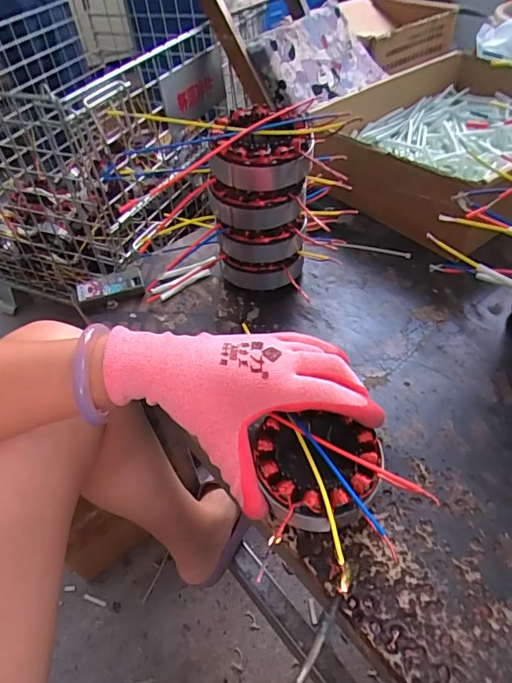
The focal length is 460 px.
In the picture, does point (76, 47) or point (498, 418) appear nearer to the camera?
point (498, 418)

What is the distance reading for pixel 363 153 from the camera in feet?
1.62

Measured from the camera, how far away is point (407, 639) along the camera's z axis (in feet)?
0.86

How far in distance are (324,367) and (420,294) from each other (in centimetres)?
20.1

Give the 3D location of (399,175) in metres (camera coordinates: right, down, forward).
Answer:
(0.148, -0.171, 0.472)

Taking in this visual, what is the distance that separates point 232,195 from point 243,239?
0.04 m

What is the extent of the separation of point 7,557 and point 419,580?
0.30m

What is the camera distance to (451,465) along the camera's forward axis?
1.089 ft

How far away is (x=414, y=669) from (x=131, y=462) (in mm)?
308

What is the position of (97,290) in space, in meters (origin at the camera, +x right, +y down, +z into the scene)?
(-0.163, -0.052, 0.469)

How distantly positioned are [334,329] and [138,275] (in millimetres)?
212

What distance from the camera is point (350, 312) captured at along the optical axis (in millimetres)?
441

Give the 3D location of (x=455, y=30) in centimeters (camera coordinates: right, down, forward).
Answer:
(59.9, -93.4, 137.3)

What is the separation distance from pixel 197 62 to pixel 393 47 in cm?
59.3

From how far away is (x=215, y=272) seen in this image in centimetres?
49.9

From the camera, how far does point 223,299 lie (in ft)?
1.51

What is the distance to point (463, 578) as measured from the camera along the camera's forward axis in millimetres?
282

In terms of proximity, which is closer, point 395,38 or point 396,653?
point 396,653

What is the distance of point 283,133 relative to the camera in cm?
36.6

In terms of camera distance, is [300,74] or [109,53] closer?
[300,74]

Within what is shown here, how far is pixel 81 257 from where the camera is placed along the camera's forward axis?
106.2cm

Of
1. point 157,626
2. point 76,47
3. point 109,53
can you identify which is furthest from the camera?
point 109,53

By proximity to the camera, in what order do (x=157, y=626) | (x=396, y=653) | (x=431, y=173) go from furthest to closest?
1. (x=157, y=626)
2. (x=431, y=173)
3. (x=396, y=653)
